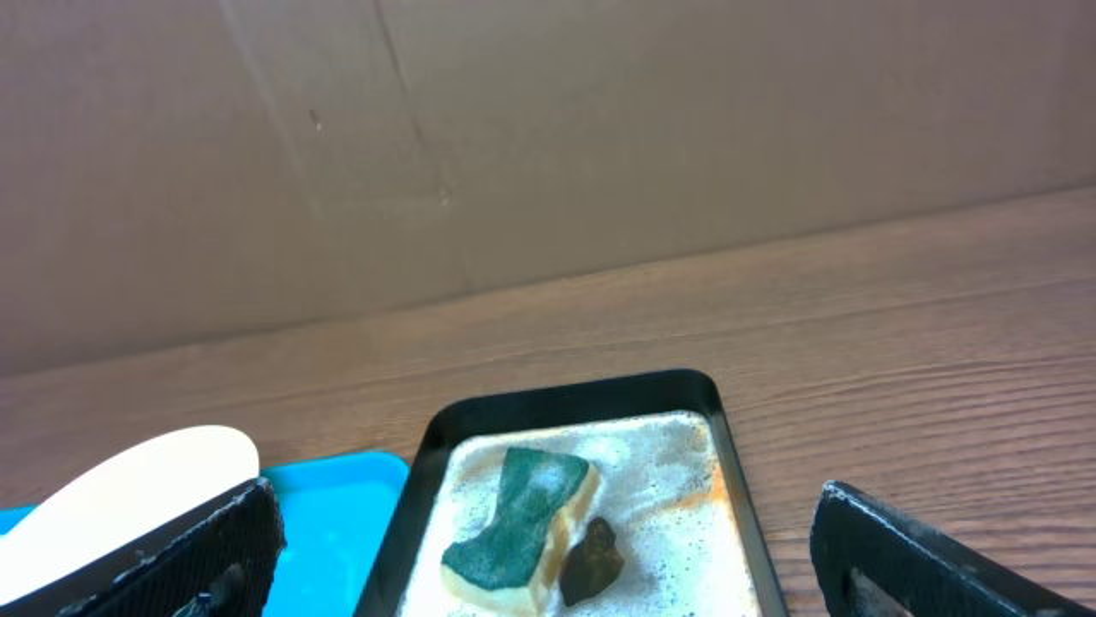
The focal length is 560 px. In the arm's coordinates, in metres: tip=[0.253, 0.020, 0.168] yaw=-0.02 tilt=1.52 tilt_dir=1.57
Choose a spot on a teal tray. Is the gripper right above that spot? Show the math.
Teal tray: pixel (336, 491)
Spot straight below the gripper: below the image
Gap right in the image ≈ -0.192 m
Gap up in the image ≈ 0.215 m
Image right, in the arm's axes = (cos(yaw), sin(yaw)) = (cos(-0.02), sin(-0.02)) = (1.000, -0.020)
Image up, in the arm's axes = (-sin(yaw), cos(yaw)) = (0.020, 1.000)
Move = gap right × image right + gap up × image up = -0.192 × (1.000, -0.020) + 0.215 × (0.020, 1.000) = (-0.188, 0.219) m
Goal = tip + move = (0.253, 0.020) + (-0.188, 0.219) = (0.065, 0.239) m
Length of the move = √((-0.188)² + 0.219²) = 0.289 m
Lined up (within 0.02 m)? 0.289 ≥ 0.02, so no
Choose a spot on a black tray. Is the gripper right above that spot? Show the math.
Black tray: pixel (641, 395)
Spot straight below the gripper: below the image
Gap right in the image ≈ 0.027 m
Gap up in the image ≈ 0.232 m
Image right, in the arm's axes = (cos(yaw), sin(yaw)) = (cos(-0.02), sin(-0.02)) = (1.000, -0.020)
Image up, in the arm's axes = (-sin(yaw), cos(yaw)) = (0.020, 1.000)
Move = gap right × image right + gap up × image up = 0.027 × (1.000, -0.020) + 0.232 × (0.020, 1.000) = (0.032, 0.231) m
Goal = tip + move = (0.253, 0.020) + (0.032, 0.231) = (0.285, 0.251) m
Length of the move = √(0.032² + 0.231²) = 0.233 m
Lined up (within 0.02 m)? 0.233 ≥ 0.02, so no
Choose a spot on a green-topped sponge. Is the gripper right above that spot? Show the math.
Green-topped sponge: pixel (500, 568)
Spot straight below the gripper: below the image
Gap right in the image ≈ -0.056 m
Gap up in the image ≈ 0.110 m
Image right, in the arm's axes = (cos(yaw), sin(yaw)) = (cos(-0.02), sin(-0.02)) = (1.000, -0.020)
Image up, in the arm's axes = (-sin(yaw), cos(yaw)) = (0.020, 1.000)
Move = gap right × image right + gap up × image up = -0.056 × (1.000, -0.020) + 0.110 × (0.020, 1.000) = (-0.054, 0.111) m
Goal = tip + move = (0.253, 0.020) + (-0.054, 0.111) = (0.199, 0.131) m
Length of the move = √((-0.054)² + 0.111²) = 0.123 m
Lined up (within 0.02 m)? 0.123 ≥ 0.02, so no
